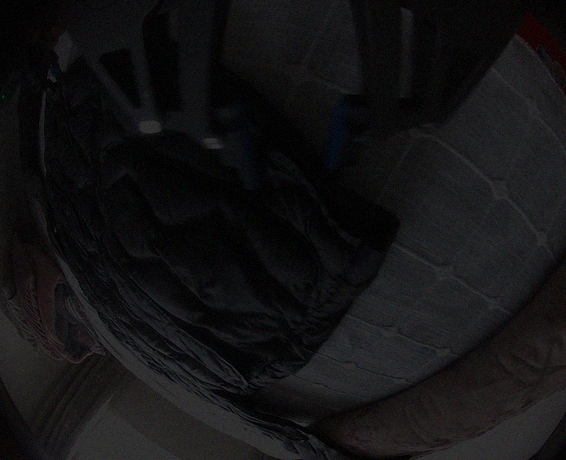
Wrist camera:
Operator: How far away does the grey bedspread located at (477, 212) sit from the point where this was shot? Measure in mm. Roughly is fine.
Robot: Approx. 112 millimetres
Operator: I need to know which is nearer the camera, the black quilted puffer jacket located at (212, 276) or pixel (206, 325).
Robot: The black quilted puffer jacket located at (212, 276)
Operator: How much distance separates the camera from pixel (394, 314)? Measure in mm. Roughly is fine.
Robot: Approx. 169 millimetres
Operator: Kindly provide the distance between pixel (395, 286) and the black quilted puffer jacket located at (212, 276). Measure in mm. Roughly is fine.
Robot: Approx. 139 millimetres
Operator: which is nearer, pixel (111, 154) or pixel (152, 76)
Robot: Pixel (152, 76)
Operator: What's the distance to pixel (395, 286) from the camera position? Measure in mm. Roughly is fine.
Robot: Approx. 157 millimetres
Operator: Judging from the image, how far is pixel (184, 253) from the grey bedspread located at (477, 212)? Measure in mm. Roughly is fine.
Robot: Approx. 208 millimetres
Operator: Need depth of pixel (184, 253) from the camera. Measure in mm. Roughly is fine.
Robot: Approx. 140 millimetres
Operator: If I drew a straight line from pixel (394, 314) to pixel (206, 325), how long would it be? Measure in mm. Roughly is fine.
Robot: Approx. 168 millimetres
